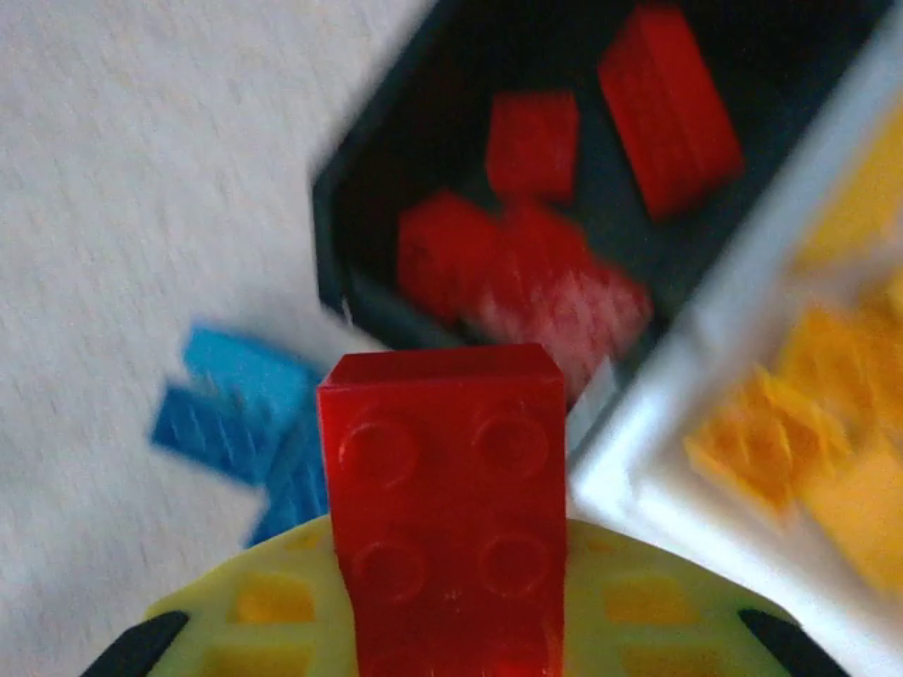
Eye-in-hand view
Input: Where's the black container near (776, 57) relative to you, gripper frame, all three ways, in cm?
Output: right: 11.4 / up: 7.8 / forward: 15.4
Input: How far is the small blue plastic brick near (205, 430) beyond where the jaws currently end, along the gripper axis, in cm? Just the number.
Output: 13.0
Input: How should I move, left or right, to get my gripper in line with the small blue plastic brick near (205, 430)?
Output: left
